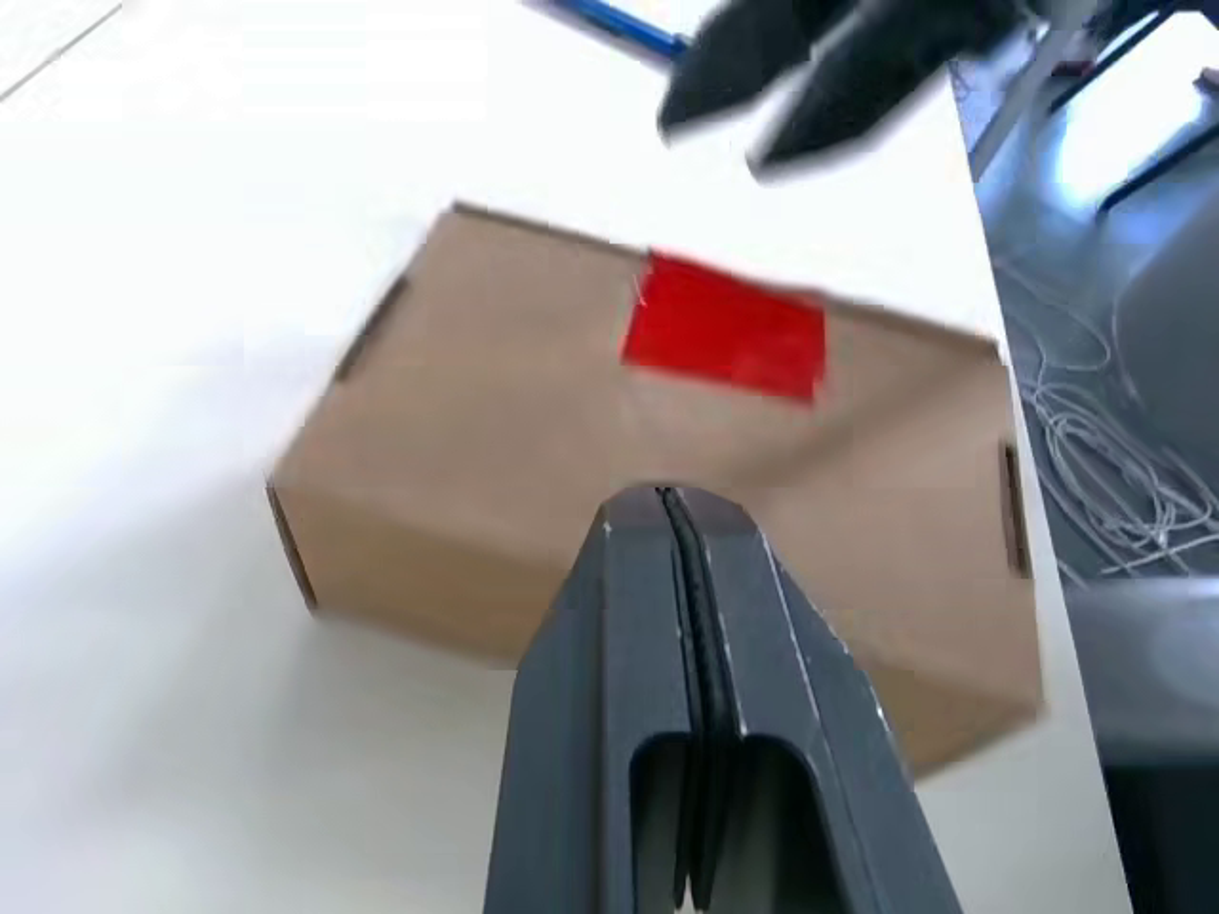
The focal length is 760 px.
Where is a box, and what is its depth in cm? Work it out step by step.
Pixel: (439, 490)
Endpoints: (328, 388), (1029, 575)
Size in pixels = √((1029 − 328)² + (575 − 388)²) = 726 px
Real size ≈ 14.6 cm
Depth = focal length × real size ÷ size in pixels = 760 × 14.6 ÷ 726 = 15.3 cm
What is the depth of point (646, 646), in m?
0.061
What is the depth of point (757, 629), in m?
0.064
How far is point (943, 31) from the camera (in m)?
0.170
